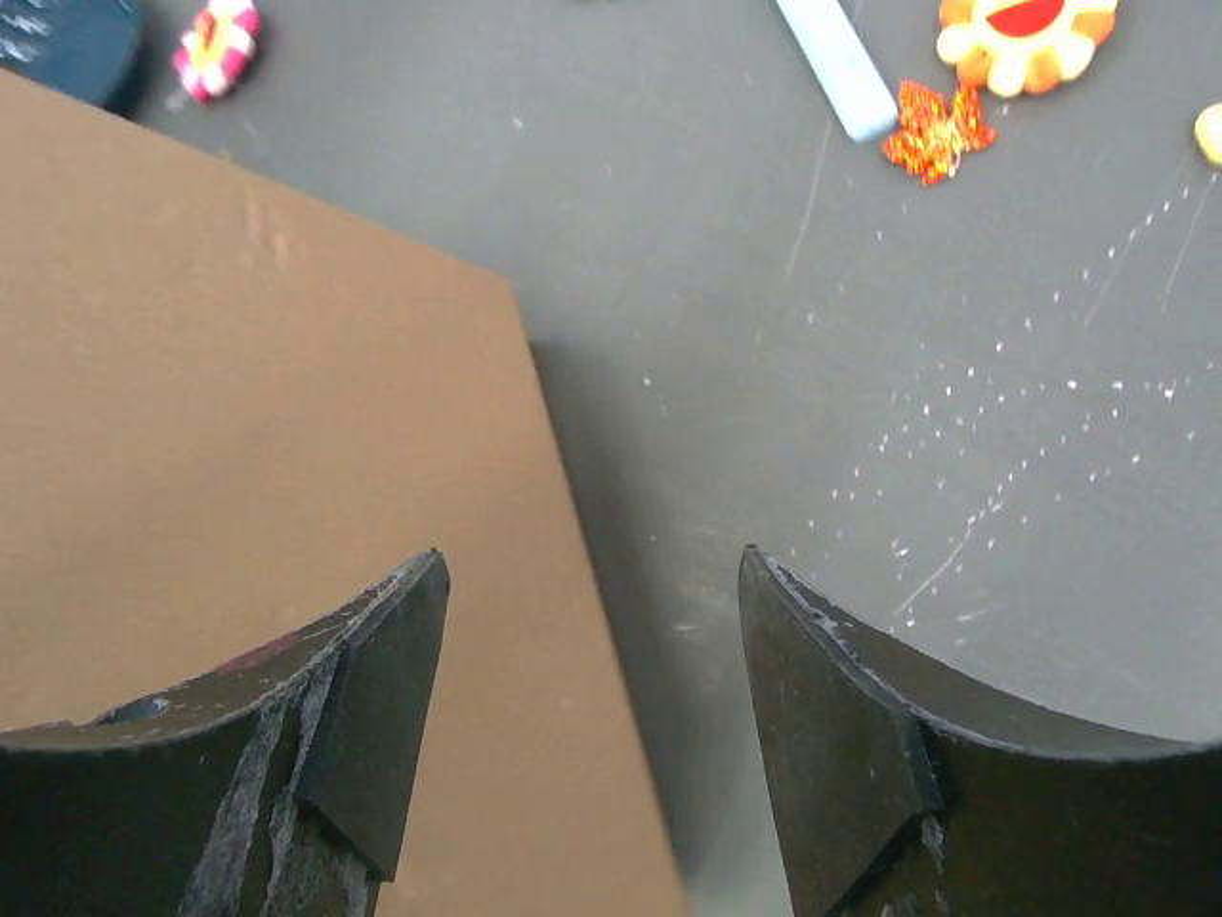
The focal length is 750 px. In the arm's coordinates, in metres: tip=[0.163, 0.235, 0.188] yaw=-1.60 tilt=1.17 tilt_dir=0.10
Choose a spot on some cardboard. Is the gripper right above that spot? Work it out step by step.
Cardboard: pixel (270, 400)
Going straight down, the gripper lands at: (720, 624)
Gap right in the image ≈ -0.096 m
Gap up in the image ≈ 0.049 m
Image right, in the arm's axes = (cos(yaw), sin(yaw)) = (cos(-1.60), sin(-1.60)) = (-0.029, -1.000)
Image up, in the arm's axes = (-sin(yaw), cos(yaw)) = (1.000, -0.029)
Move = gap right × image right + gap up × image up = -0.096 × (-0.029, -1.000) + 0.049 × (1.000, -0.029) = (0.052, 0.095) m
Target = tip + move = (0.163, 0.235) + (0.052, 0.095) = (0.215, 0.330) m
Distance to move = √(0.052² + 0.095²) = 0.108 m
Lined up (within 0.02 m)? 0.108 ≥ 0.02, so no
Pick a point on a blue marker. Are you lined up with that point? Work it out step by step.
Blue marker: pixel (863, 104)
Going straight down, the gripper lands at: (720, 624)
Gap right in the image ≈ 0.076 m
Gap up in the image ≈ 0.228 m
Image right, in the arm's axes = (cos(yaw), sin(yaw)) = (cos(-1.60), sin(-1.60)) = (-0.029, -1.000)
Image up, in the arm's axes = (-sin(yaw), cos(yaw)) = (1.000, -0.029)
Move = gap right × image right + gap up × image up = 0.076 × (-0.029, -1.000) + 0.228 × (1.000, -0.029) = (0.226, -0.083) m
Target = tip + move = (0.163, 0.235) + (0.226, -0.083) = (0.389, 0.152) m
Distance to move = √(0.226² + (-0.083)²) = 0.241 m
Lined up (within 0.02 m)? 0.241 ≥ 0.02, so no
